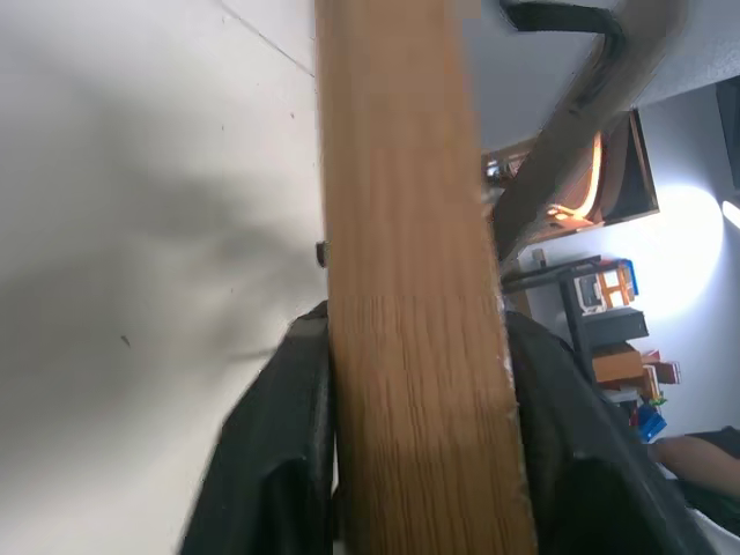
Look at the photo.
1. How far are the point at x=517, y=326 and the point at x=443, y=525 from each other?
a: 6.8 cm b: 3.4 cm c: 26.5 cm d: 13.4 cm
b
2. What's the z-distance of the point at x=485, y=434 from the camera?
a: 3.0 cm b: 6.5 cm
b
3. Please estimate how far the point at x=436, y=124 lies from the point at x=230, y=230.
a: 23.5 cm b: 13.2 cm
a
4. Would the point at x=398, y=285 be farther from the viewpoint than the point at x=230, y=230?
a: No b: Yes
a
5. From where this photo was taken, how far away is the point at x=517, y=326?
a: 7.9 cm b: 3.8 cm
a
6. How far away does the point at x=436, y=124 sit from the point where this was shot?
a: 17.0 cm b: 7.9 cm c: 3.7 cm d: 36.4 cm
b
